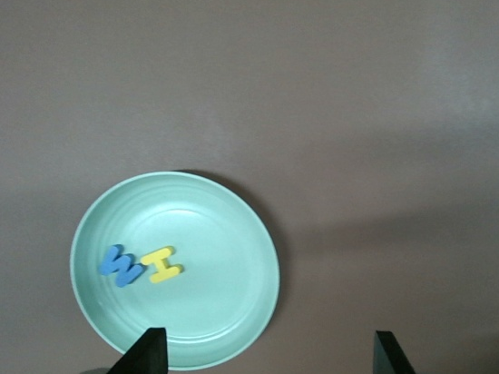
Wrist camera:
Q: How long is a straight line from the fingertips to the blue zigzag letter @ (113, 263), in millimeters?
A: 249
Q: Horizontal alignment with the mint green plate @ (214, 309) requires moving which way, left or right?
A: left
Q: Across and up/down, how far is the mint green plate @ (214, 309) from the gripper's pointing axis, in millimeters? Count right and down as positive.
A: -71, 51
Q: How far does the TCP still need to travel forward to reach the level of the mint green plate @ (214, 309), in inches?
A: 7.6
